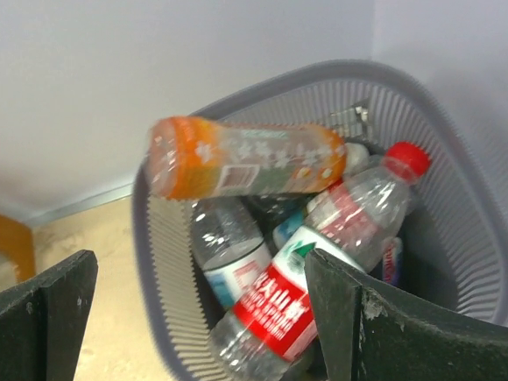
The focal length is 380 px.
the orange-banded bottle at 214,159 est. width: 2.2 inches.
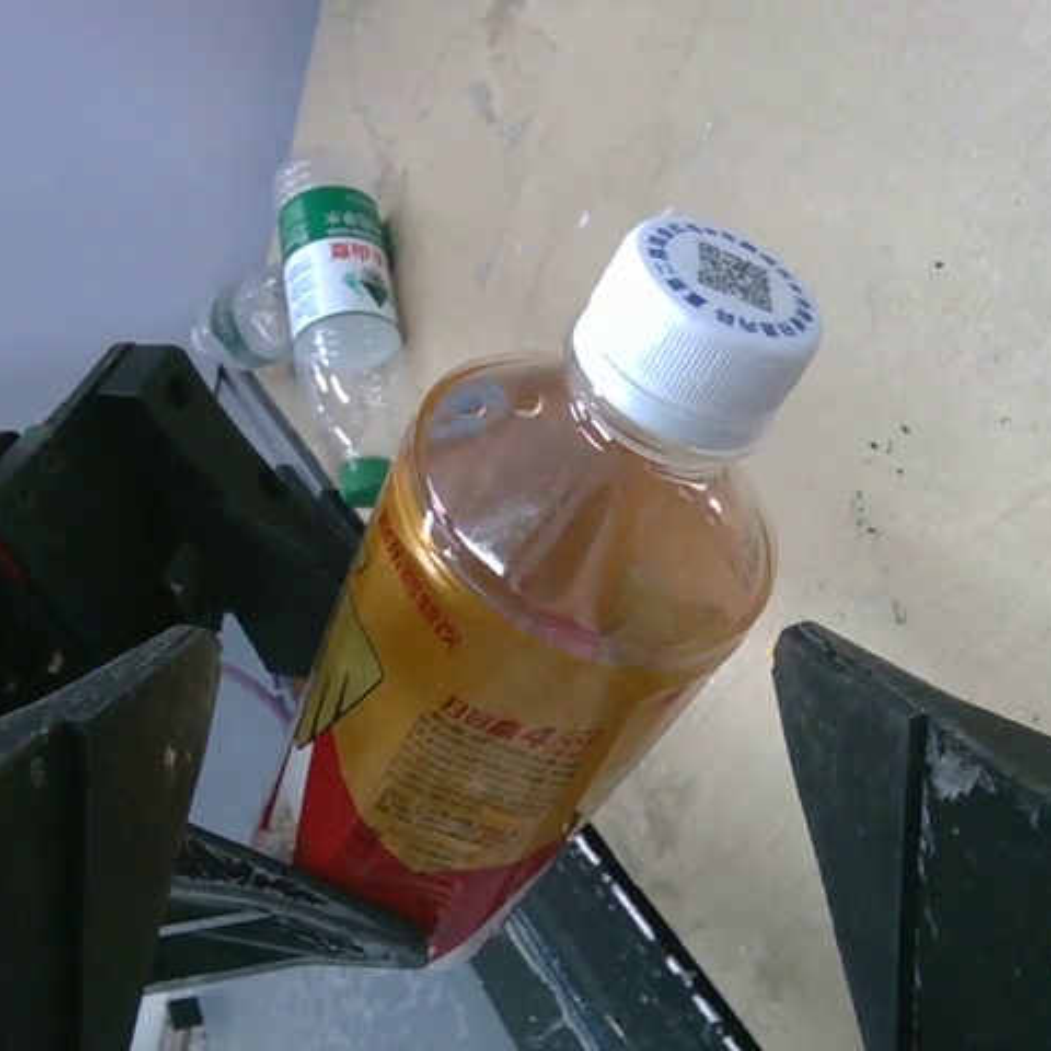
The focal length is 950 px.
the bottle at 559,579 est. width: 2.3 inches.
